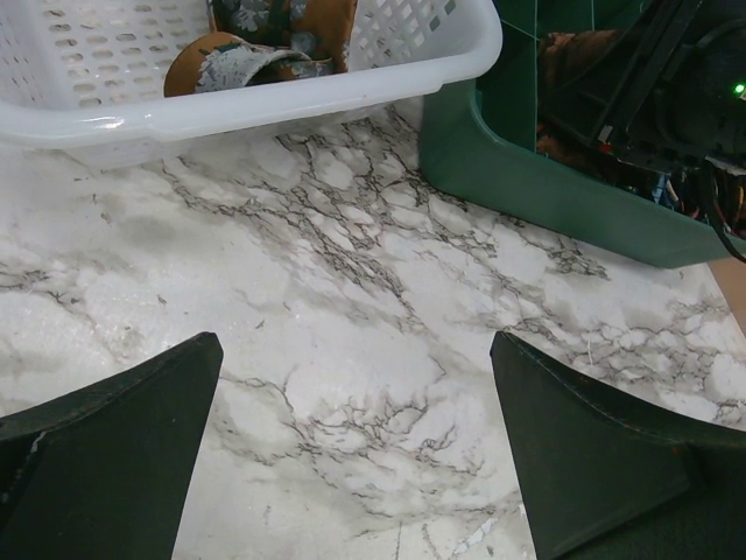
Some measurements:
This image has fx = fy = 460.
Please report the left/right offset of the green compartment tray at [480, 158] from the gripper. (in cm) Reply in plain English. The lateral move that lines the hand up with the green compartment tray at [480, 158] is 7.2 cm to the right.
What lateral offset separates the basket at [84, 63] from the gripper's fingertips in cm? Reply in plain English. Laterally, the basket at [84, 63] lies away from the gripper tips by 16.2 cm to the left.
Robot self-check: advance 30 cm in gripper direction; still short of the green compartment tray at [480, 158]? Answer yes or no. No.
